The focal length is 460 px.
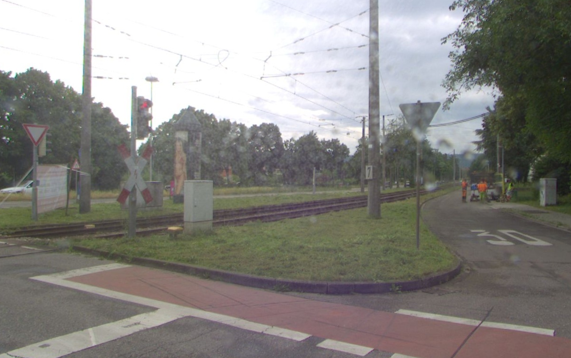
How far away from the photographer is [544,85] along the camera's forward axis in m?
26.9

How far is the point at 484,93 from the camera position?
24.2 m

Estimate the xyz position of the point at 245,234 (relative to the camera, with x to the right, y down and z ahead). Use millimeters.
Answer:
(-1015, 1364, 11872)

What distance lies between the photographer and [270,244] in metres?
9.39

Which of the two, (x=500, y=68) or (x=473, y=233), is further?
(x=500, y=68)

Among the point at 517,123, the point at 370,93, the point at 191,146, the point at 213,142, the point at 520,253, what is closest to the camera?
the point at 520,253

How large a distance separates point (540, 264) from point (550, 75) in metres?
15.8

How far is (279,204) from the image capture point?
30616 mm

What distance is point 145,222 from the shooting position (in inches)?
667

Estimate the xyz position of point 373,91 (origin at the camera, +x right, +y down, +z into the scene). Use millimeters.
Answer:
(3410, -3261, 17813)

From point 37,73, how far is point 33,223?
45.9 meters

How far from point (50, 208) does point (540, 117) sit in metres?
23.0

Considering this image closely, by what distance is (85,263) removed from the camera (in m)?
8.56

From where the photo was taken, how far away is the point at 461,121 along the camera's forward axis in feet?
166

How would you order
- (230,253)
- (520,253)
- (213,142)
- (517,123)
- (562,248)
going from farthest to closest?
(213,142) → (517,123) → (562,248) → (520,253) → (230,253)

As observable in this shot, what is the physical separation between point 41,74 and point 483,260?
58.3 metres

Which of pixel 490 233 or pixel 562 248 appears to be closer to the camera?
pixel 562 248

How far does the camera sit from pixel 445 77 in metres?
24.9

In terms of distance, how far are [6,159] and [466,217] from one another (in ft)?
158

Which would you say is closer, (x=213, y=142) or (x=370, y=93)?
(x=370, y=93)

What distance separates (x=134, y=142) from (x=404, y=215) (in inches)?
1991

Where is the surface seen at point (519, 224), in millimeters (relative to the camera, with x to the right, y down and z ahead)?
(8867, 1664, 17305)

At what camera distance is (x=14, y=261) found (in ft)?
28.6
